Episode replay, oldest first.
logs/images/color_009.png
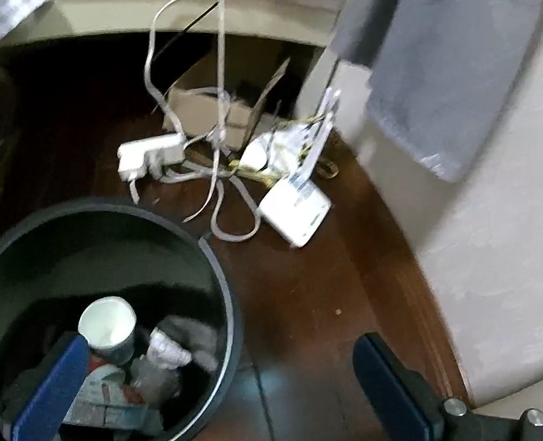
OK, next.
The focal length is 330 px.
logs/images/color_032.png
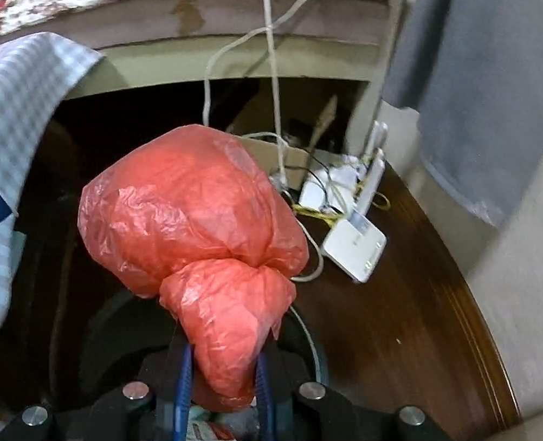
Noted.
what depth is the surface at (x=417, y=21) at 39.1 cm.
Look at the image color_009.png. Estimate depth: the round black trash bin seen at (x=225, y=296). 25.6 cm.
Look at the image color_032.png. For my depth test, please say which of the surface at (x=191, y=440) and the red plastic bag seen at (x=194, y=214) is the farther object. The surface at (x=191, y=440).
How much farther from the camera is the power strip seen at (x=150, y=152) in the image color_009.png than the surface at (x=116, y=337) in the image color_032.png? 29.8 cm.
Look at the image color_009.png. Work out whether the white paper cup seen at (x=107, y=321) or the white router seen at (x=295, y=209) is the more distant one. The white router.
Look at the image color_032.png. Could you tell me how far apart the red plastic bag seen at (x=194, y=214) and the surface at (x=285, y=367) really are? 5.6 cm.
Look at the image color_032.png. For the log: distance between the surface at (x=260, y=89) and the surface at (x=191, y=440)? 85.0 cm.
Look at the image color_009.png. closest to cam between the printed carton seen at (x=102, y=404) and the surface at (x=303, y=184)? The printed carton seen at (x=102, y=404).
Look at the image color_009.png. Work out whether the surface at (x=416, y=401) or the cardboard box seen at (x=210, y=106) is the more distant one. The cardboard box seen at (x=210, y=106).
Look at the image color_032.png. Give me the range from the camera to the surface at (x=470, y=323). 55.7 cm.
